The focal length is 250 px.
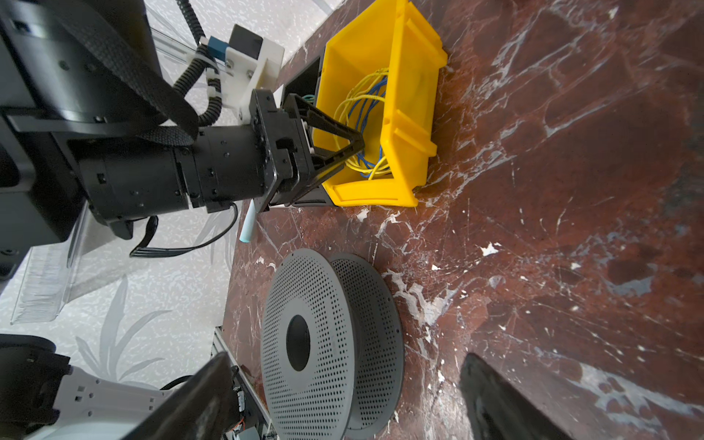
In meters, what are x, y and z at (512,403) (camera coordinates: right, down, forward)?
(0.046, 0.046, 0.067)

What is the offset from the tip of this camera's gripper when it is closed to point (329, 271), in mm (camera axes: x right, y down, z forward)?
(-13, -3, 155)

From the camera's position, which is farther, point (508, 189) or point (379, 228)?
point (379, 228)

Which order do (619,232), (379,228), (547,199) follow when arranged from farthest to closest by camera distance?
(379,228) > (547,199) > (619,232)

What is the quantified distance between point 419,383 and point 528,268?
136mm

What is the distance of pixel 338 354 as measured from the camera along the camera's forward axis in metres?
0.221

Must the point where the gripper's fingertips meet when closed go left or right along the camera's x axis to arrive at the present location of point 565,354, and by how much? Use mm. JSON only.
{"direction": "right", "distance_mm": 143}

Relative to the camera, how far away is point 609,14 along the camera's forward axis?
165mm

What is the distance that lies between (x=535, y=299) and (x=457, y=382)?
89 mm

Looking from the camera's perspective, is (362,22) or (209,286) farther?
(209,286)

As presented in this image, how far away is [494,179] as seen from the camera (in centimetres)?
20.6

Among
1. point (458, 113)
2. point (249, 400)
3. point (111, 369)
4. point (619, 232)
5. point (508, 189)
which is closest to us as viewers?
point (619, 232)

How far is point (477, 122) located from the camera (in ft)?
0.731

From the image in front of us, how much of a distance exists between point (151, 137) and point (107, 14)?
5.6 centimetres

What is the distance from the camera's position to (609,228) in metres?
0.150

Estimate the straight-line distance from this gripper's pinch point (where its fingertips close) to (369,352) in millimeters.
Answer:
204

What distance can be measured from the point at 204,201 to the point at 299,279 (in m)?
0.144

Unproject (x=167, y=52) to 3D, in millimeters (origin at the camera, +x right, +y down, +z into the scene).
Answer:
(-478, -433, 675)

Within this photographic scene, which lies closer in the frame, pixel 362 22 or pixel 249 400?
pixel 362 22

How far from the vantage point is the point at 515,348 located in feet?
0.582

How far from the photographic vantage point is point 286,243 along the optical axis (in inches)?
19.08

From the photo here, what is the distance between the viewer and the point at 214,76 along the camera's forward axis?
0.692 ft

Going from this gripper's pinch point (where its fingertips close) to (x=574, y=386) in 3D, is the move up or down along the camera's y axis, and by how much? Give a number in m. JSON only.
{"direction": "down", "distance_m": 0.044}

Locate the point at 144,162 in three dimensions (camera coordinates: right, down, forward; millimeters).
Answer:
(-126, -35, 158)

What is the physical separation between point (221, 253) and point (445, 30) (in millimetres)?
774

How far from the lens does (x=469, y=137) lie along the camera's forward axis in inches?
8.94

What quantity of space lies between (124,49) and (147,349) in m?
0.816
